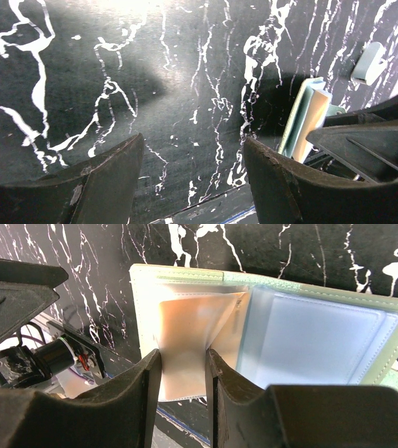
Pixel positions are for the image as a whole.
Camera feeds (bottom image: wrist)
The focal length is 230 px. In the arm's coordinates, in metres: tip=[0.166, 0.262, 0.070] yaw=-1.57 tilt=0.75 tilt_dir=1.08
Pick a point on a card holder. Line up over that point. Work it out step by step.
Card holder: at (317, 339)
Where the gripper would land: (182, 353)
Gap right in the picture: about 0.068 m
Gap up in the picture: about 0.016 m
Picture right, in the arm's axes = (cos(yaw), sin(yaw)) = (cos(-1.57), sin(-1.57)) = (0.001, -1.000)
Picture up, in the arm's axes = (-sin(yaw), cos(yaw)) = (1.000, 0.001)
Move = gap right * picture right + gap up * picture up = 0.068 * (0.001, -1.000) + 0.016 * (1.000, 0.001) = (0.016, -0.068) m
Target = tip + move = (0.166, 0.262) + (0.016, -0.068) = (0.182, 0.194) m
Length of the move = sqrt(0.016^2 + (-0.068)^2) = 0.070 m
Already lined up (within 0.02 m)? 0.070 >= 0.02, so no
